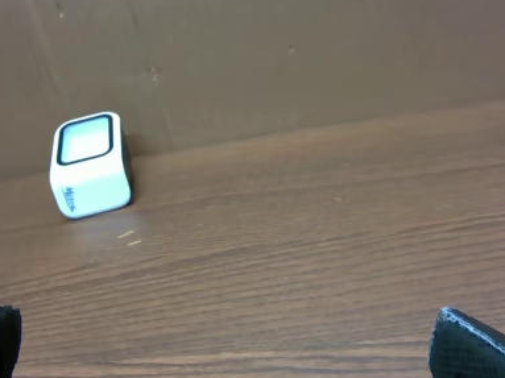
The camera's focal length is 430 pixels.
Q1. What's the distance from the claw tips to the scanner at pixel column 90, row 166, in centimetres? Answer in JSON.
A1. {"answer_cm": 43.8}

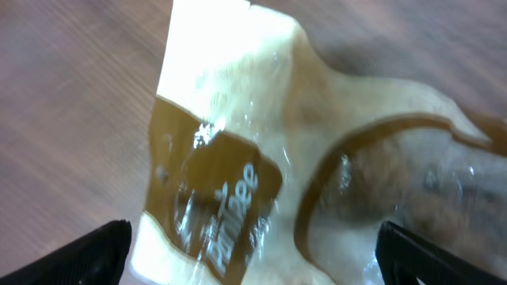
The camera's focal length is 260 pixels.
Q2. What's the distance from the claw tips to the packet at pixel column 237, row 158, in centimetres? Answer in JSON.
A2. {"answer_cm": 3.7}

